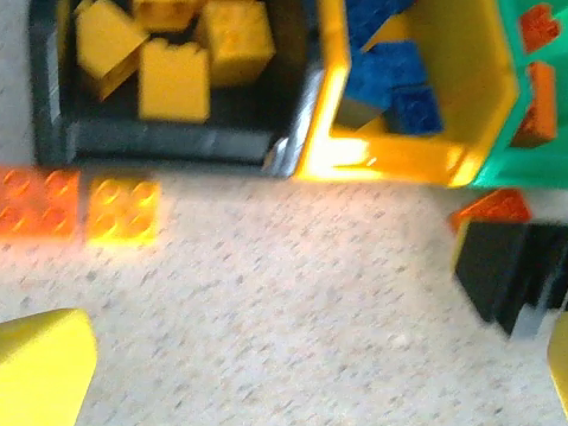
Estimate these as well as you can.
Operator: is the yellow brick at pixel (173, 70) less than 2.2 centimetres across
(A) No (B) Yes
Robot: A
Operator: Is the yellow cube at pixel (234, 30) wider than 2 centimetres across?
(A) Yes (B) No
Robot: A
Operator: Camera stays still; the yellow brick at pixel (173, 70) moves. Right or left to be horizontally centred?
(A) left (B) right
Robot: B
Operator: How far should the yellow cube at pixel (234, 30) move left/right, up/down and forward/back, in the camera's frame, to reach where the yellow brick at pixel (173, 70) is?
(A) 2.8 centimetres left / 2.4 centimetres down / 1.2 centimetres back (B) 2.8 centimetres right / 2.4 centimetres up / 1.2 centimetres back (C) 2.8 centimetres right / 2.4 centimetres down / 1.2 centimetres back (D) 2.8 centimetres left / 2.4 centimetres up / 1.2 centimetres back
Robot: A
